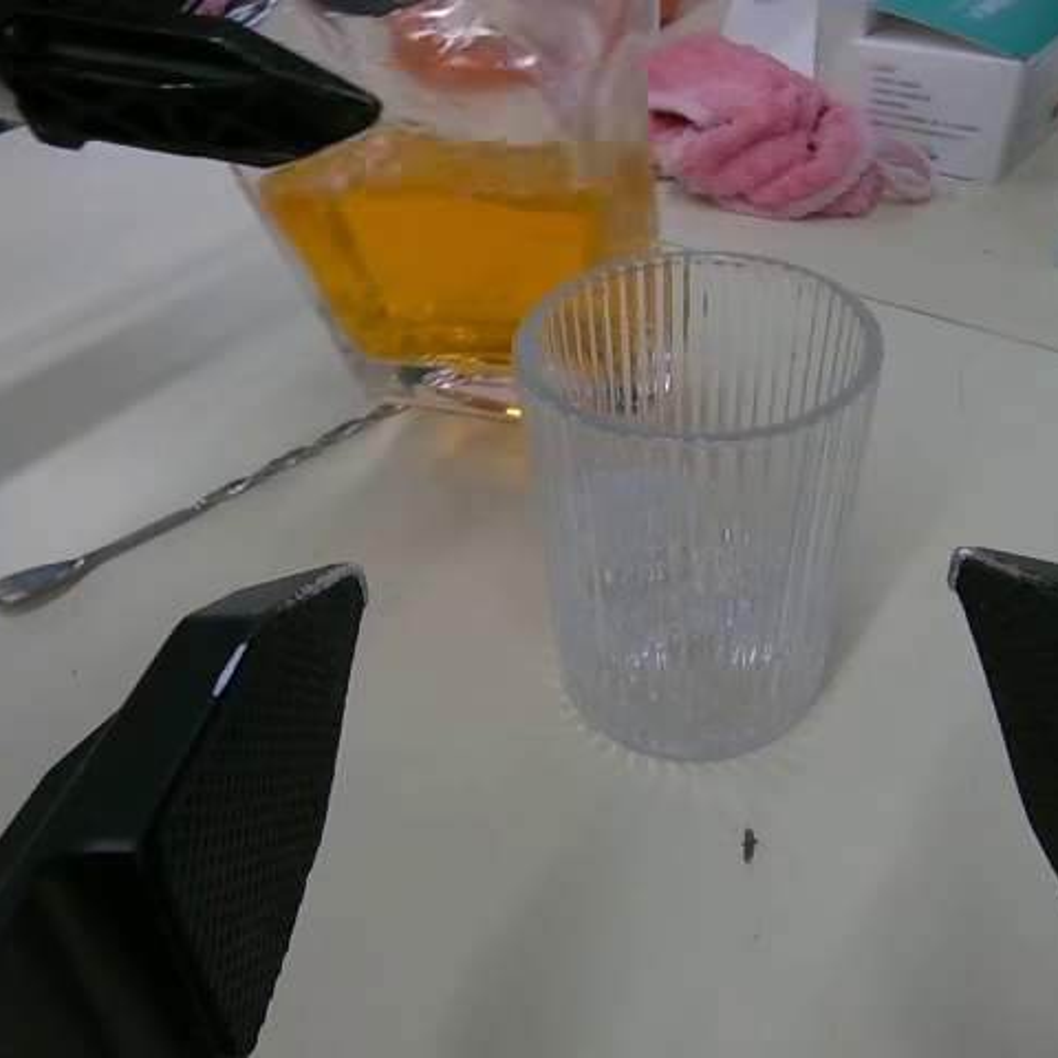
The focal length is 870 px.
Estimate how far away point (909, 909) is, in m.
0.17
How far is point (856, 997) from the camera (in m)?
0.16
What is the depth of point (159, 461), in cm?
29.0
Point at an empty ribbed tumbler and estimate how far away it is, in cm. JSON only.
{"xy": [699, 508], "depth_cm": 14.5}
